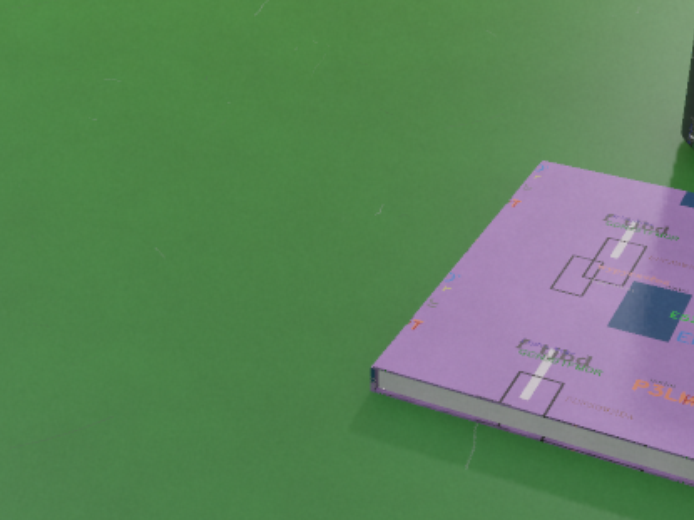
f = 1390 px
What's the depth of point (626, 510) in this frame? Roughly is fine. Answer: ~46 centimeters
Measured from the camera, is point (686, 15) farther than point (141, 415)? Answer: Yes
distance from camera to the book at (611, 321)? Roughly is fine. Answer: ~54 centimeters
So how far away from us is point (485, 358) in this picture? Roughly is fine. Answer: ~52 centimeters
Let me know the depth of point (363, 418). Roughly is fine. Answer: ~50 centimeters
